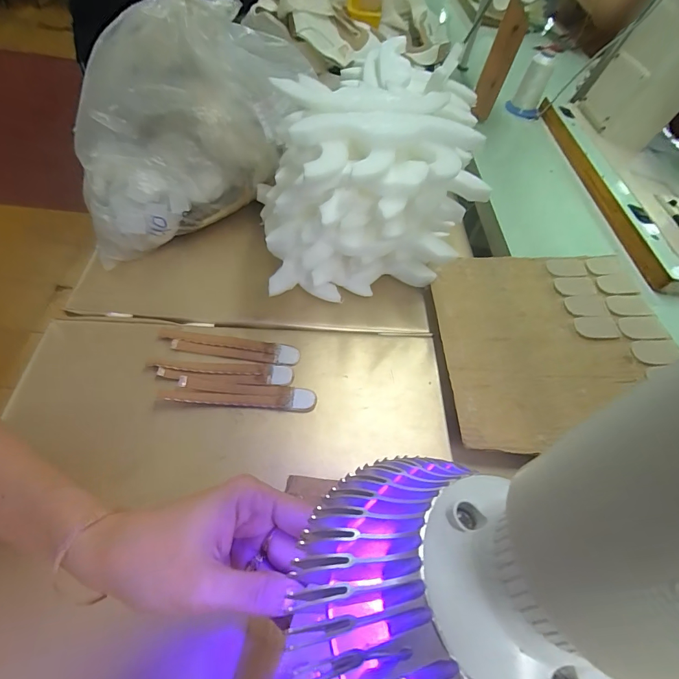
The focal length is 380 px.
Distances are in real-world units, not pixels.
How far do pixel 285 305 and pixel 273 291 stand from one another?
0.046 metres

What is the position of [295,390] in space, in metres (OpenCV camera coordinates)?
(-0.047, 0.054, 0.407)

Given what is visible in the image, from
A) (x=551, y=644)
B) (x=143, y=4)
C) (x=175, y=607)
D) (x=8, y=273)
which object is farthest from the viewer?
(x=8, y=273)

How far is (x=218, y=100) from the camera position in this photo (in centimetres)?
44.8

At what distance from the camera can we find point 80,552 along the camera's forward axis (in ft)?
0.652

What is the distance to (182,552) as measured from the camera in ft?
0.618

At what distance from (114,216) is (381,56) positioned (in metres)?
0.464

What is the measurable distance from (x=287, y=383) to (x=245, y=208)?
0.944ft

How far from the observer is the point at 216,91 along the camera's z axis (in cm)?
44.6

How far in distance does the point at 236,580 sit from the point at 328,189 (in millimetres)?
350

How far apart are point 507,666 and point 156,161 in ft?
1.766

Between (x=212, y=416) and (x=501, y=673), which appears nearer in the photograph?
(x=501, y=673)

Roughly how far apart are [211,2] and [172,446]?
0.451 metres

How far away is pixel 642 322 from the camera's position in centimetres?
46.0

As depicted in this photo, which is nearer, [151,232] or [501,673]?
[501,673]

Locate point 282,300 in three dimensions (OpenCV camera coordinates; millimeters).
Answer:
(-72, -50, 491)

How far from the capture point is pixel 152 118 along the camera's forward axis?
47.3 centimetres

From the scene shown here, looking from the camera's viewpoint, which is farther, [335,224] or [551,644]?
[335,224]

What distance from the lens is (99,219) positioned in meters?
0.465

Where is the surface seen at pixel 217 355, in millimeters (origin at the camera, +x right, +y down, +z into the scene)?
(-136, 18, 427)

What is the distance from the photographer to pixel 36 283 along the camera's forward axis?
1309 mm

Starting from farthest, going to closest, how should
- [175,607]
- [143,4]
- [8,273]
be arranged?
[8,273], [143,4], [175,607]

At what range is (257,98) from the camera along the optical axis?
0.453m
